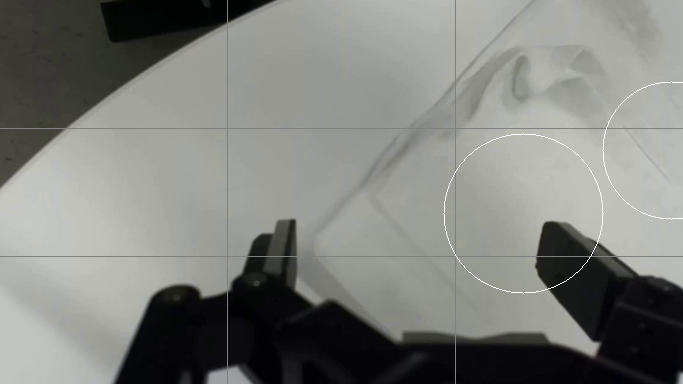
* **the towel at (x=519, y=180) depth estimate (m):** 0.252
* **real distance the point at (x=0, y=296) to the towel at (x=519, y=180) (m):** 0.277
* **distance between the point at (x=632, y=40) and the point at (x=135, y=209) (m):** 0.286
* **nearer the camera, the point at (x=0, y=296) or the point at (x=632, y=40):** point at (x=0, y=296)
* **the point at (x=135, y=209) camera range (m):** 0.220
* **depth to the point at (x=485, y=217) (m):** 0.252
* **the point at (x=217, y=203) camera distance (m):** 0.227
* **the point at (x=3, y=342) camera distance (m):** 0.220
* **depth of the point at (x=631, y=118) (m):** 0.259
